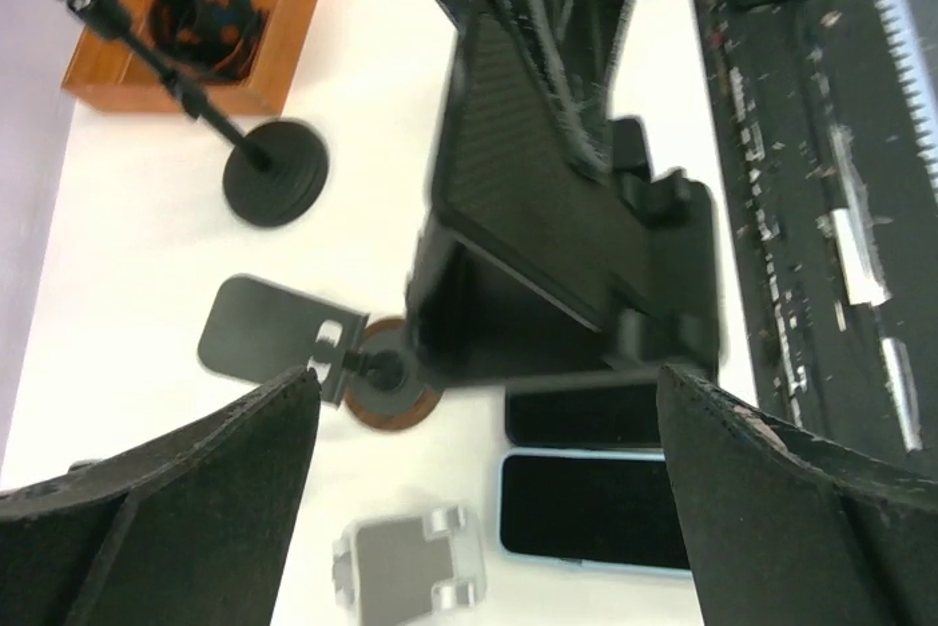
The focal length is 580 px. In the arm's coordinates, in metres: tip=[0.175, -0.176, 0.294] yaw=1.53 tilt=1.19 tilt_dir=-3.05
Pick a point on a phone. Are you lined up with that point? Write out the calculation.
Phone: at (589, 511)
Going straight down, the gripper lands at: (618, 438)
Error right in the image ≈ -0.022 m
Error up in the image ≈ -0.049 m
Image right, in the arm's axes = (cos(yaw), sin(yaw)) = (cos(1.53), sin(1.53)) = (0.041, 0.999)
Image up, in the arm's axes = (-sin(yaw), cos(yaw)) = (-0.999, 0.041)
Move = error right × image right + error up × image up = -0.022 × (0.041, 0.999) + (-0.049) × (-0.999, 0.041) = (0.048, -0.024) m
Goal = tip + move = (0.175, -0.176) + (0.048, -0.024) = (0.223, -0.200) m
Length of the move = √(0.048² + (-0.024)²) = 0.054 m
Lined up (within 0.02 m)? 0.054 ≥ 0.02, so no
